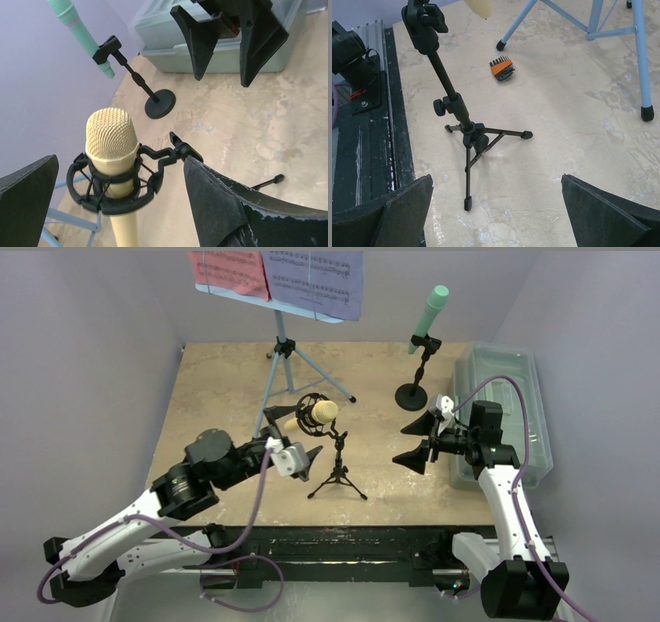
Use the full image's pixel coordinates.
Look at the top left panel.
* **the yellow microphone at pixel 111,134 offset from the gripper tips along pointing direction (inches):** 1.4
